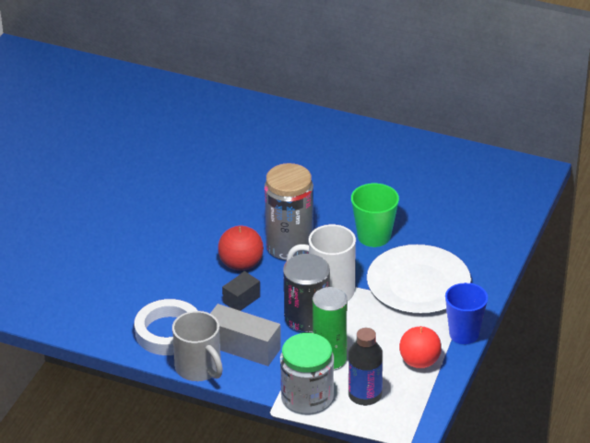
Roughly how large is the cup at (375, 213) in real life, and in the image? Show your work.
Physical size ≈ 10.7 cm
Endpoints: (375, 184), (375, 246)
Apparent size = 246 - 184 = 62 px
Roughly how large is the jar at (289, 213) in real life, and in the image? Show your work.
Physical size ≈ 14.8 cm
Endpoints: (289, 163), (289, 251)
Apparent size = 251 - 163 = 88 px
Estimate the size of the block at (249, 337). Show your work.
Physical size ≈ 10.3 cm
Endpoints: (219, 327), (280, 347)
Apparent size = √((280 - 219)² + (347 - 327)²) = 64 px
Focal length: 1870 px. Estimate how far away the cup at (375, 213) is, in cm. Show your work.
Depth = focal length × physical size / apparent size = 1870 × 10.7 / 62 = 322.7 cm
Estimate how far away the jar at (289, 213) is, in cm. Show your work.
Depth = focal length × physical size / apparent size = 1870 × 14.8 / 88 = 314.5 cm
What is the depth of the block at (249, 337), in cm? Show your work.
Depth = focal length × physical size / apparent size = 1870 × 10.3 / 64 = 301.0 cm
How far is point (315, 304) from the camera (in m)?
2.873
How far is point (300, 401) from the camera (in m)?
2.852
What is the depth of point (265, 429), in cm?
409.0
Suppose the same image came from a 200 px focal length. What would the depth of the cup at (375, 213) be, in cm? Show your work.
Depth = focal length × physical size / apparent size = 200 × 10.7 / 62 = 34.5 cm
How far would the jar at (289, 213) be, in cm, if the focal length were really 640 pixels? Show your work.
Depth = focal length × physical size / apparent size = 640 × 14.8 / 88 = 107.6 cm
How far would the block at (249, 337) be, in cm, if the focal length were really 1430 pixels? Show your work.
Depth = focal length × physical size / apparent size = 1430 × 10.3 / 64 = 230.1 cm
